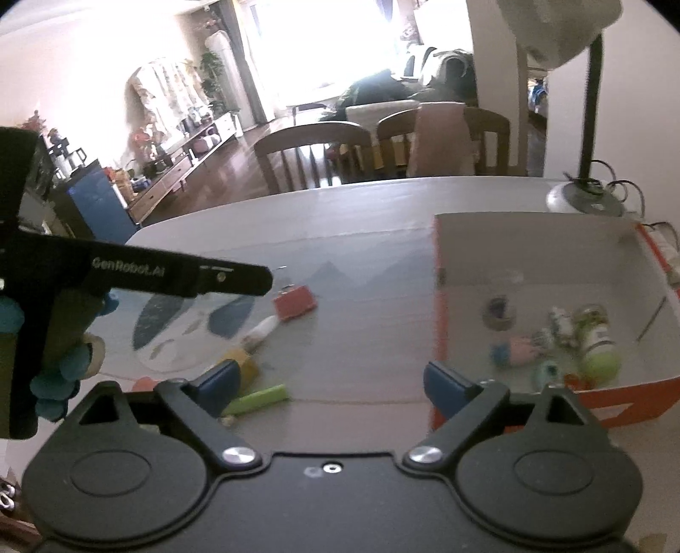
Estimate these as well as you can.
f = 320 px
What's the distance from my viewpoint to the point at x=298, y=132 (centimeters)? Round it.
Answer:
approximately 94 centimeters
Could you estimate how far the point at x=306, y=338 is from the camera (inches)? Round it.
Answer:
approximately 15 inches
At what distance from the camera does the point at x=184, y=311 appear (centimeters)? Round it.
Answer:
approximately 46 centimeters
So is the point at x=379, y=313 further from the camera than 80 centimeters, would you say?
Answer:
no
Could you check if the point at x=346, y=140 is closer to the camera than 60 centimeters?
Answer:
no
